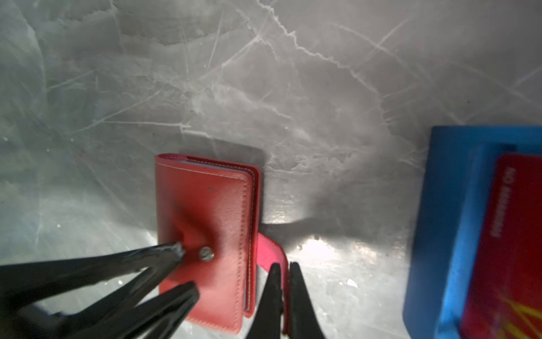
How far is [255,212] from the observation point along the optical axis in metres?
0.118

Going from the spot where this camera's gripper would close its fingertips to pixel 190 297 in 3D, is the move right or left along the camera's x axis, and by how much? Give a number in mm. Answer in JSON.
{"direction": "left", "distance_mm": 53}

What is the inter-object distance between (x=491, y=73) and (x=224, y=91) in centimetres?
13.8

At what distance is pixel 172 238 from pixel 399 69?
6.20 inches

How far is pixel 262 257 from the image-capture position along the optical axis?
0.126 m

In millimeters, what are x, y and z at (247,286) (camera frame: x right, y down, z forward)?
(-21, 74, 125)

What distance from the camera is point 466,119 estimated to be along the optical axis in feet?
0.301

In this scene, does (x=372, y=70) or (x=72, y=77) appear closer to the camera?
(x=372, y=70)

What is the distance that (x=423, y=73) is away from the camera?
0.307 feet

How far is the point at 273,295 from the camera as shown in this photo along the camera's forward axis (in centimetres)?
7.2

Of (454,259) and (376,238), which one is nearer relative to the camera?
(454,259)

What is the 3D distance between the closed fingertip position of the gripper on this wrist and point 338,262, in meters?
0.045

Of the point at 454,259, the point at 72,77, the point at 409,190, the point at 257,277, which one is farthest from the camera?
the point at 72,77

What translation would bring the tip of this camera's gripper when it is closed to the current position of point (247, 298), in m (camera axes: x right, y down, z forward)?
(-0.022, 0.032, 0.032)

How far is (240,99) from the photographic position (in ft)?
0.397

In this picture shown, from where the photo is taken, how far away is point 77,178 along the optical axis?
0.580 feet

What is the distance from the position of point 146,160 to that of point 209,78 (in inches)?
3.19

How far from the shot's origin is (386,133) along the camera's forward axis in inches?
4.02

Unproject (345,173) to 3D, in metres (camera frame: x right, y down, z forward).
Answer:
(0.039, 0.004, 0.111)

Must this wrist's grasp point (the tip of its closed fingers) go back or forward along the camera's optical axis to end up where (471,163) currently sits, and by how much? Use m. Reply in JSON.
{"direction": "back", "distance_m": 0.018}

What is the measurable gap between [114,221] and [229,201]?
0.140 m

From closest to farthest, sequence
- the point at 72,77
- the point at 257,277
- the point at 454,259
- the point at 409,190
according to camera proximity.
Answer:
1. the point at 454,259
2. the point at 409,190
3. the point at 257,277
4. the point at 72,77

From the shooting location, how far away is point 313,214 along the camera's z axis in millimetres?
120

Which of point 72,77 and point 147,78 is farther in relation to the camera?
point 72,77

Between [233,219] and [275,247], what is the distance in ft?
0.100

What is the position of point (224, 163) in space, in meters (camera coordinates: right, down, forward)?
(-0.036, -0.001, 0.128)

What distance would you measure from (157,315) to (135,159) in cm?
10.9
